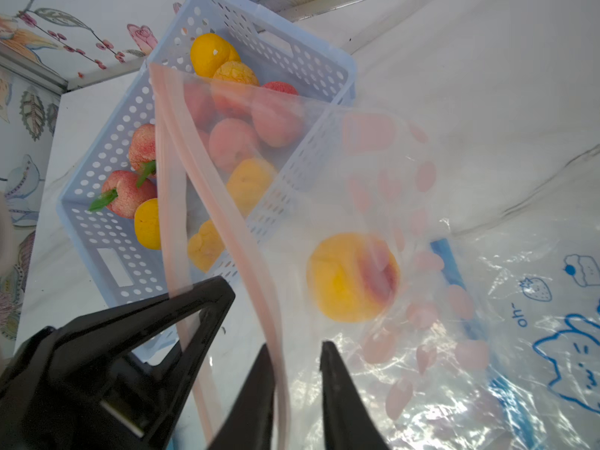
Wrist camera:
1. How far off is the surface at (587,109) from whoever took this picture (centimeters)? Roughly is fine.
23 cm
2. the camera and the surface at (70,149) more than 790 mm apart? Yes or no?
no
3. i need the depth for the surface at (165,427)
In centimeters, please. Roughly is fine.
12 cm
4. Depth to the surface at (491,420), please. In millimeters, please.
224 mm
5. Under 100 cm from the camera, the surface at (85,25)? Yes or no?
yes
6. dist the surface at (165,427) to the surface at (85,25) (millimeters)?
581 mm
